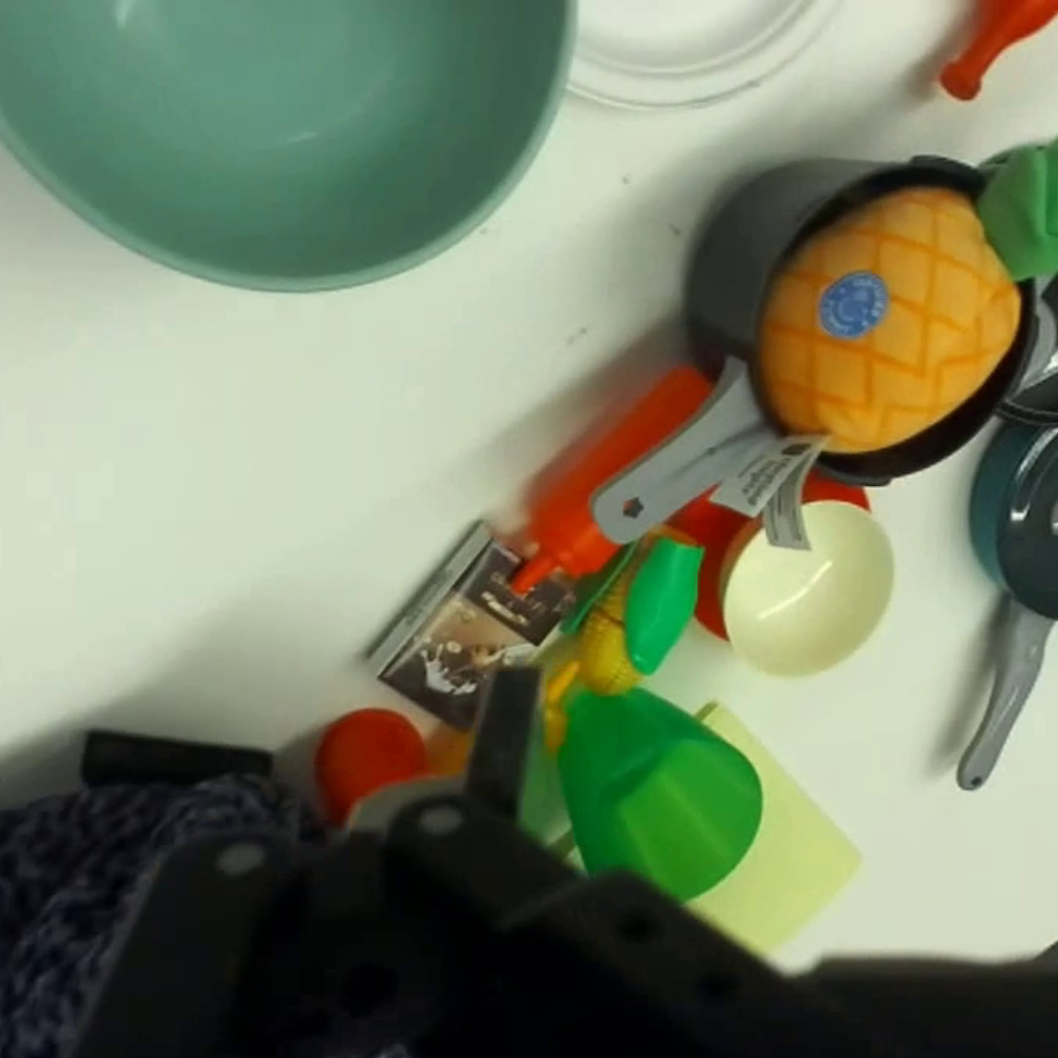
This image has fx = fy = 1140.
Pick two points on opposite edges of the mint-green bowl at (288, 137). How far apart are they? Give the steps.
Real span ≈ 14.1 cm
Edges: (6, 145), (538, 145)
Span in pixels = 538 - 6 = 532 px
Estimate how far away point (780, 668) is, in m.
0.506
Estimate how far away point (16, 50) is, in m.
0.307
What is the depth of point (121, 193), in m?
0.325
